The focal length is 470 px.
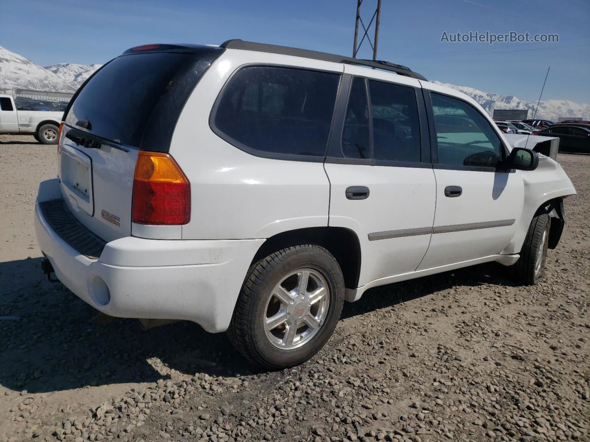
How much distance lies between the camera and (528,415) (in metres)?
2.62

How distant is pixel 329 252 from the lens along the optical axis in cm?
301

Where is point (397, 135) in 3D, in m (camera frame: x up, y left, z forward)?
(0.61, -0.72, 3.31)

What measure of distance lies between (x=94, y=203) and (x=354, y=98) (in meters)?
1.73

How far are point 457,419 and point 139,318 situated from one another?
181 centimetres

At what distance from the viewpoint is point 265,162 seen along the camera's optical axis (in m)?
2.57

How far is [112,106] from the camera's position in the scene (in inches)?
107

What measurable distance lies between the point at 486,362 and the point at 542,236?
1970 millimetres

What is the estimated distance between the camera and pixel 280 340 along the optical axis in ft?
9.40

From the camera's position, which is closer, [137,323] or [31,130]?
[137,323]

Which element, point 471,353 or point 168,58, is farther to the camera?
point 471,353

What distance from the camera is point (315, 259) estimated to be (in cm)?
281

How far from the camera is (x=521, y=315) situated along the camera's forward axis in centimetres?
402

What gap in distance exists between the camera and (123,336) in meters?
3.22

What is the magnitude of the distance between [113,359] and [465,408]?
2137 mm

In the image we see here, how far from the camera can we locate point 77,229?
9.29 feet

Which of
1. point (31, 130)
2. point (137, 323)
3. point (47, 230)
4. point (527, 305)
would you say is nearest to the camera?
point (47, 230)

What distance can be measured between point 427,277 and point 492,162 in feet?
4.72

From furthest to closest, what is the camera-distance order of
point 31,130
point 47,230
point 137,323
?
point 31,130 → point 137,323 → point 47,230

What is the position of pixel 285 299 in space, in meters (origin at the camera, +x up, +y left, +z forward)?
(-0.47, 0.06, 2.81)

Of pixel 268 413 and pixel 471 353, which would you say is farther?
pixel 471 353

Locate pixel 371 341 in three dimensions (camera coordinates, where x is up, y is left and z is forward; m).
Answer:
(-0.87, -0.55, 3.37)

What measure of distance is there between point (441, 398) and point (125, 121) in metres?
2.37
